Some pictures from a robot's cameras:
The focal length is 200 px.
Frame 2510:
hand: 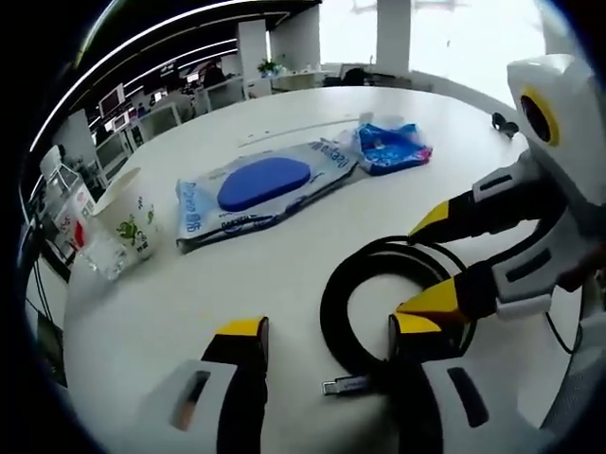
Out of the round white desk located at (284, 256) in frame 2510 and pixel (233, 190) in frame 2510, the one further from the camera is pixel (233, 190) in frame 2510.
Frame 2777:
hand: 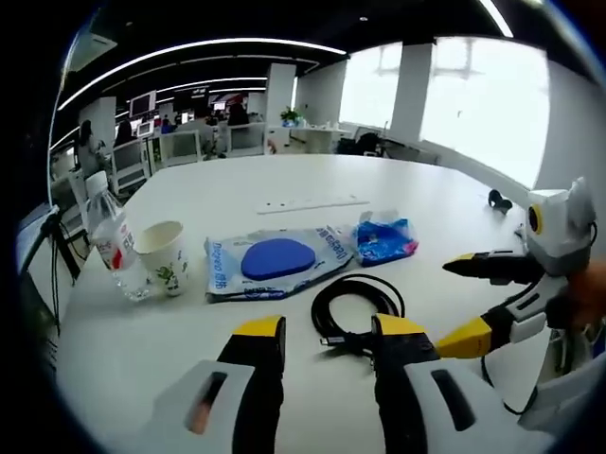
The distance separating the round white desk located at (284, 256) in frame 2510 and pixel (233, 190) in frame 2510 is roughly 10cm.
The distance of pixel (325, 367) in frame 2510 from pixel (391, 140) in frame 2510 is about 30cm.
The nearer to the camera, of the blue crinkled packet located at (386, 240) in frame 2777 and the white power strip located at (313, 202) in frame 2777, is the blue crinkled packet.
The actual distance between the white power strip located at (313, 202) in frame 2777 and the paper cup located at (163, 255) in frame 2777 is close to 37cm.
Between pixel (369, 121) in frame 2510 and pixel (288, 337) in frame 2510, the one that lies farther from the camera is pixel (369, 121) in frame 2510.
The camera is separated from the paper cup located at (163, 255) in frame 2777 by 17cm.
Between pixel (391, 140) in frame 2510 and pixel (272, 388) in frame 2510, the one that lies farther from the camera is pixel (391, 140) in frame 2510.
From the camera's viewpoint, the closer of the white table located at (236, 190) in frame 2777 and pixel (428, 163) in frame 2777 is the white table located at (236, 190) in frame 2777.
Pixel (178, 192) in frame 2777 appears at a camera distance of 48cm.
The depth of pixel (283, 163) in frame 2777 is 78cm.
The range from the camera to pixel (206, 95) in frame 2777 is 209cm.
